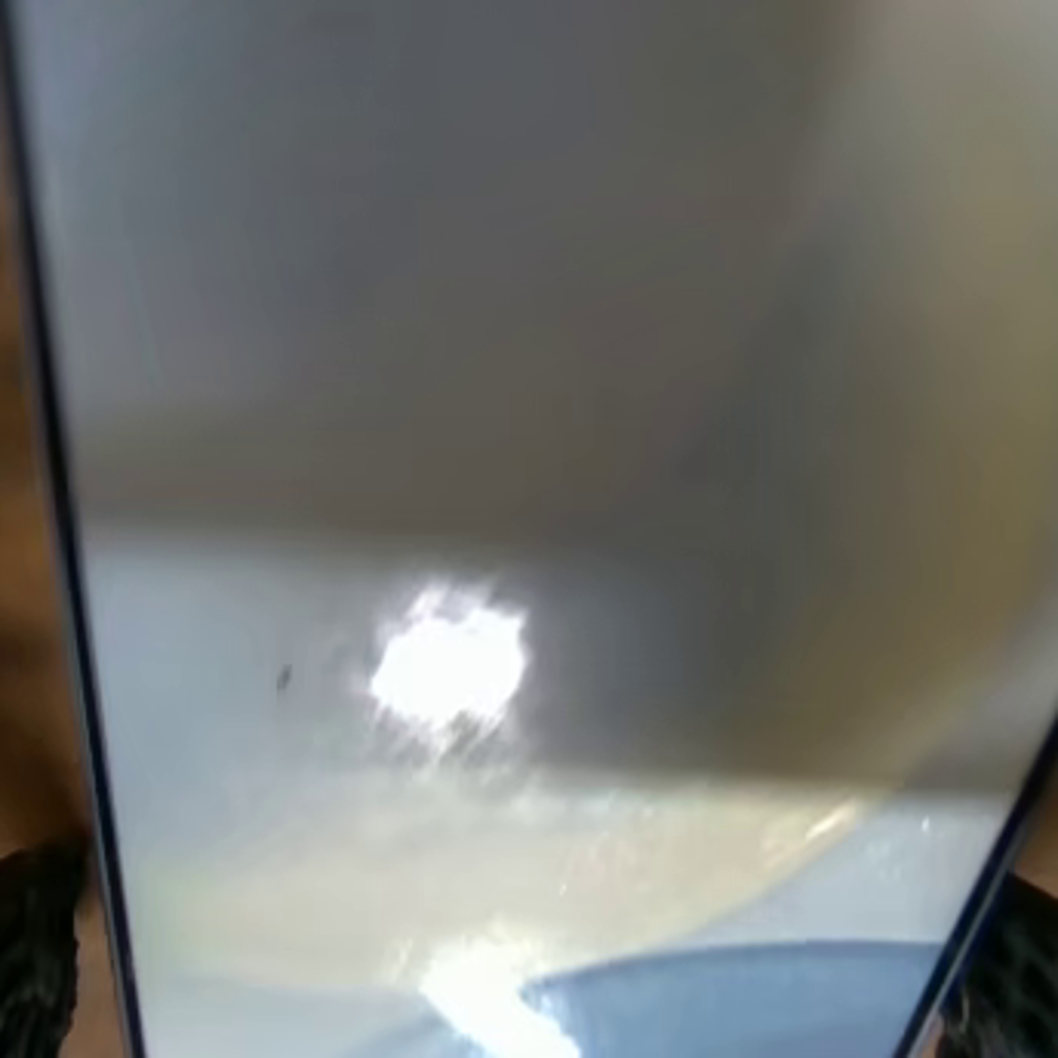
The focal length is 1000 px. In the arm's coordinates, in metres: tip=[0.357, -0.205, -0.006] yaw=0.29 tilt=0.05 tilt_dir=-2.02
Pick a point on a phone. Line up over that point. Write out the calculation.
Phone: pixel (644, 342)
Going straight down, the gripper lands at: (503, 909)
Offset right in the picture ≈ 0.008 m
Offset up in the picture ≈ 0.056 m
Picture right, in the arm's axes = (cos(yaw), sin(yaw)) = (cos(0.29), sin(0.29)) = (0.958, 0.286)
Picture up, in the arm's axes = (-sin(yaw), cos(yaw)) = (-0.286, 0.958)
Move = offset right · picture right + offset up · picture up = 0.008 · (0.958, 0.286) + 0.056 · (-0.286, 0.958) = (-0.008, 0.056) m
Target = tip + move = (0.357, -0.205) + (-0.008, 0.056) = (0.349, -0.149) m
Distance to move = √((-0.008)² + 0.056²) = 0.057 m
Lined up before moving (within 0.02 m)? 0.057 ≥ 0.02, so no
